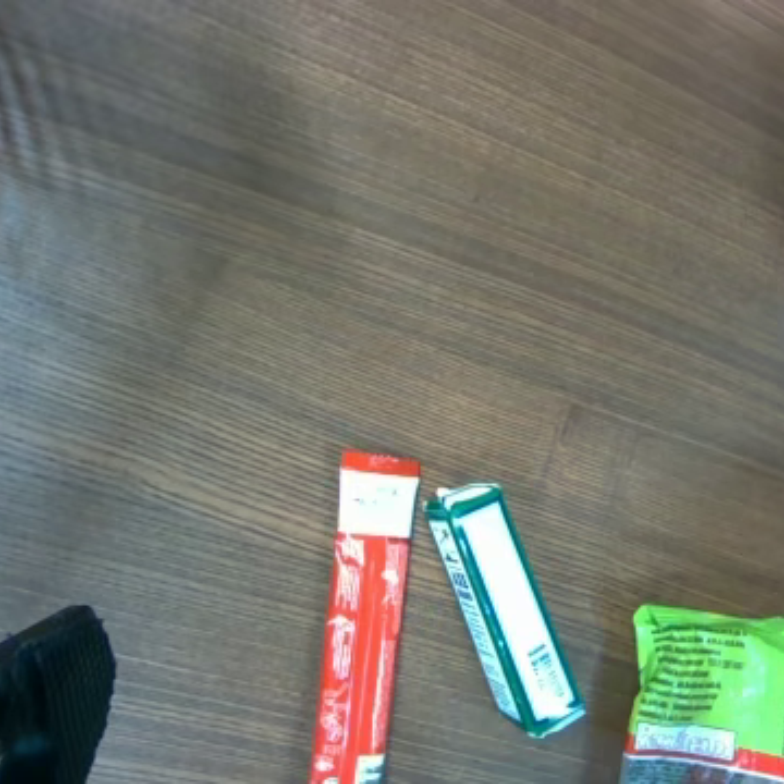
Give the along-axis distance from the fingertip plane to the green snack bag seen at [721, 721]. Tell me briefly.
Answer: 14.1 cm ahead.
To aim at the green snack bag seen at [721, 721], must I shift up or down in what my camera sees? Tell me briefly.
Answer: Down.
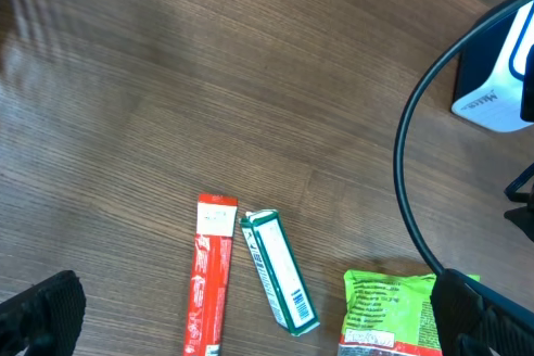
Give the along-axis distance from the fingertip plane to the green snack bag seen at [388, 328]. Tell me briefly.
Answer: 14.1 cm ahead.
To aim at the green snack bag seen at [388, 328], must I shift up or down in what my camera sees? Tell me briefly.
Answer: Down.
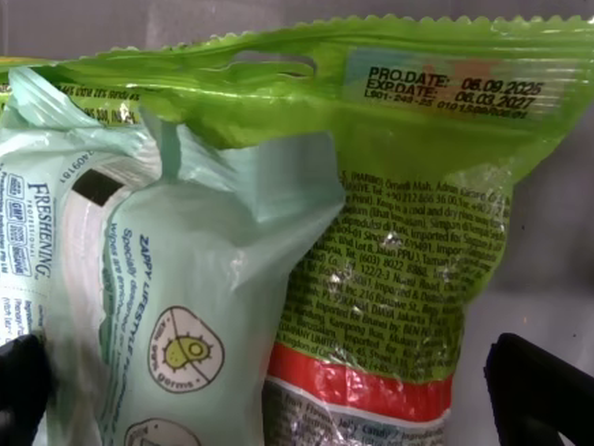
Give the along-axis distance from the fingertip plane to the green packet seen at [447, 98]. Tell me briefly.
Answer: 1.4 cm ahead.
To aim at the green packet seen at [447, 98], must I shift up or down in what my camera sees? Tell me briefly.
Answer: Up.
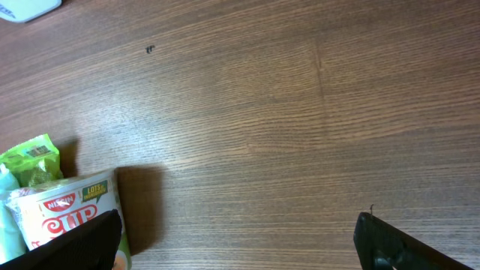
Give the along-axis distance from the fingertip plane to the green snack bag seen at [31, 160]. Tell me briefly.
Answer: 15.8 cm ahead.
